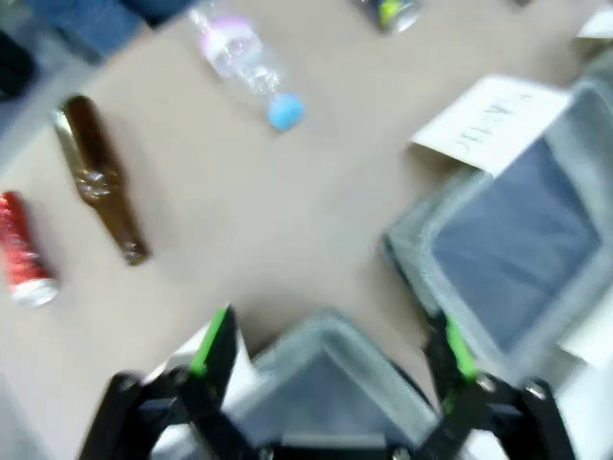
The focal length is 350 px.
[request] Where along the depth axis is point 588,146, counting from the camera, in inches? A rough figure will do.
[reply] 11
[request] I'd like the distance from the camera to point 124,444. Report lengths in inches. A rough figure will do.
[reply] 3
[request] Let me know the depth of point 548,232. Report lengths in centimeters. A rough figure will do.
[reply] 33
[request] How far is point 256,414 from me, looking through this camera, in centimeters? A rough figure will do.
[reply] 31
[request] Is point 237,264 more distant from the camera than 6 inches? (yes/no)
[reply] yes
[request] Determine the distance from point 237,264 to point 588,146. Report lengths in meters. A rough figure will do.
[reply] 0.40
